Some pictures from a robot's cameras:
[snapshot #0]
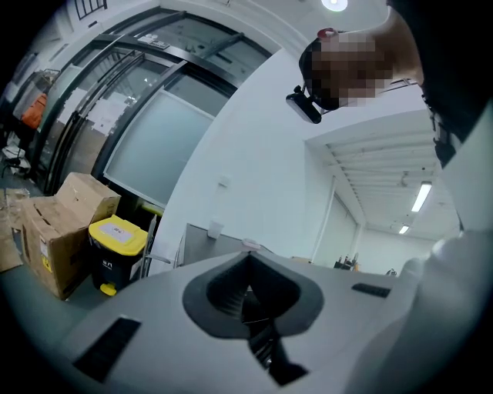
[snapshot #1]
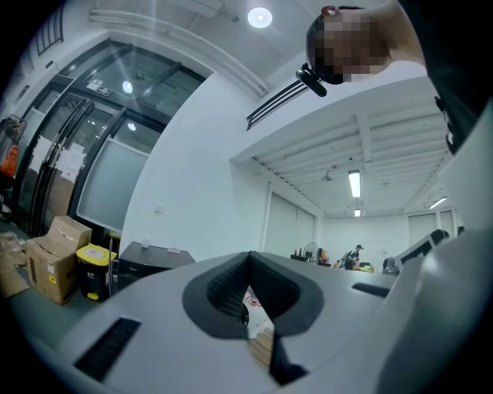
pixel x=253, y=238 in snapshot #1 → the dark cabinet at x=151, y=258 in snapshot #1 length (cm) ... 173.8
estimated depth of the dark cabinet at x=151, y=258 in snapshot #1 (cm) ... 61.8
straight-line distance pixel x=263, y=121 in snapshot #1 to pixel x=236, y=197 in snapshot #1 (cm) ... 126.4
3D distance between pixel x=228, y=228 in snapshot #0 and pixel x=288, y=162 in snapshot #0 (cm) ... 101.3
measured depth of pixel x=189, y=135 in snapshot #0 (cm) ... 111.1
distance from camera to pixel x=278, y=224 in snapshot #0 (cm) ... 132.5
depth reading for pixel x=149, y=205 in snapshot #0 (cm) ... 117.8
